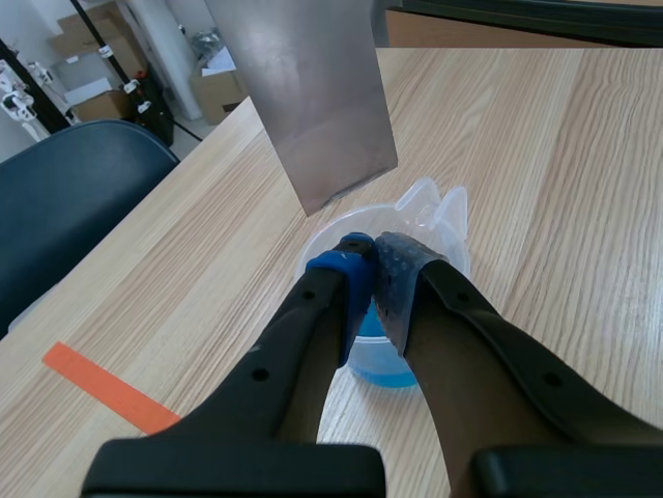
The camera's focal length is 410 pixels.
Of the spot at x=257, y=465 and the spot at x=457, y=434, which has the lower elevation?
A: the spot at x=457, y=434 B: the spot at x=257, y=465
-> A
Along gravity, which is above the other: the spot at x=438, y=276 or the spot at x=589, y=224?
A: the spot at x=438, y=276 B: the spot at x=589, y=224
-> A
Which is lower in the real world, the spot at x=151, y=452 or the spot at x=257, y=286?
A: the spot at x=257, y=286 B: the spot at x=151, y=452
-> A
